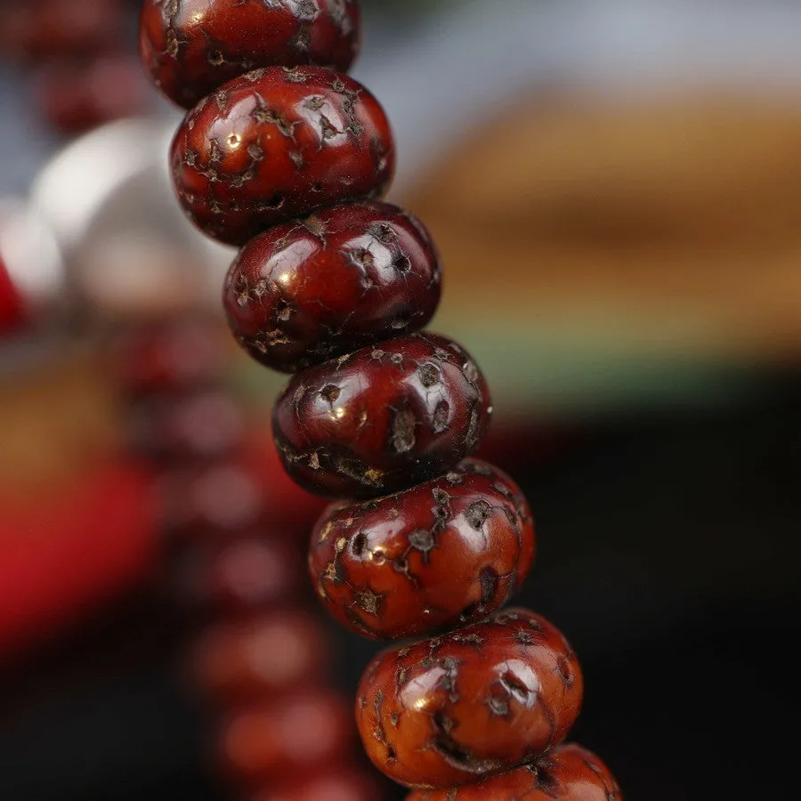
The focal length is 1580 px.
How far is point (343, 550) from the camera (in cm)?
7.1
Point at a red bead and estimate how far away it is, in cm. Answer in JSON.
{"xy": [424, 554], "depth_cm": 6.9}
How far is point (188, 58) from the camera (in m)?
0.07
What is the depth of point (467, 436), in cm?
7.1
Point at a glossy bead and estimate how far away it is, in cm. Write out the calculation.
Position in the image: (470, 700)
Edges: (363, 738), (577, 665)
Apparent size = √((577 - 363)² + (738 - 665)²) = 226 px
True size ≈ 1.0 cm
Distance from the camera = focal length × true size / apparent size = 1580 × 1.0 / 226 = 7.0 cm
